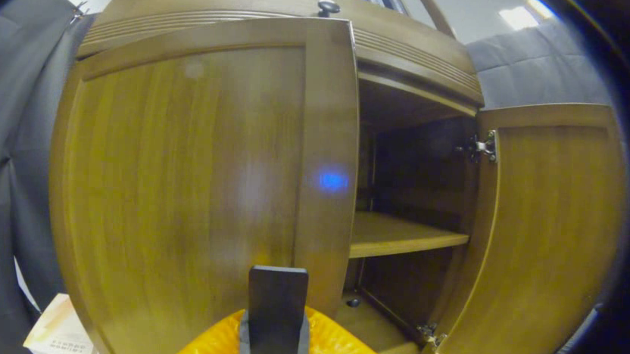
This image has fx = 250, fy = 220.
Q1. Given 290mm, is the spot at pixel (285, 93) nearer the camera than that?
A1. Yes

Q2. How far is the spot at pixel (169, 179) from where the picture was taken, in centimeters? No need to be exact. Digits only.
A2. 15

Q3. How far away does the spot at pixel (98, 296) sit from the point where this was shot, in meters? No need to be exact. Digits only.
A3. 0.13

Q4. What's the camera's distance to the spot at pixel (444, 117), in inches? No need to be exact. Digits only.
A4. 16

